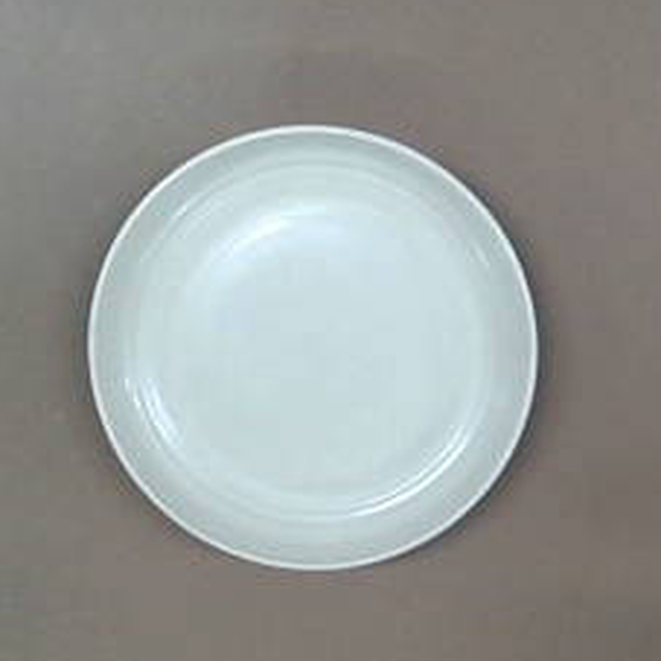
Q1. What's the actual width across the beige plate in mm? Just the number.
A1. 199

